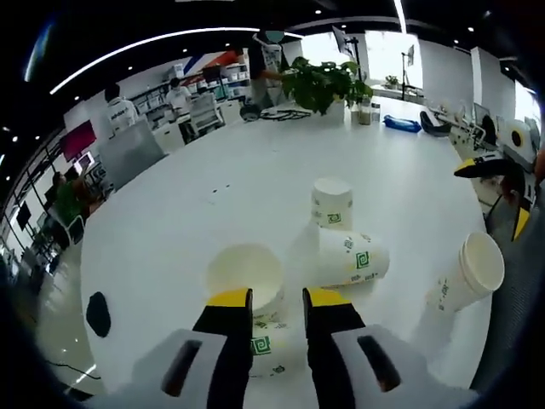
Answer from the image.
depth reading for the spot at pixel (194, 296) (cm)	21
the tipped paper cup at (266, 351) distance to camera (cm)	11
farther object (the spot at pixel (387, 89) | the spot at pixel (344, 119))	spot at pixel (387, 89)
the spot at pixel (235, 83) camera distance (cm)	484
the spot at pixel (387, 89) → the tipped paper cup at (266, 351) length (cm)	405
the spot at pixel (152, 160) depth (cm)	109
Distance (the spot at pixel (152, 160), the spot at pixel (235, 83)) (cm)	521
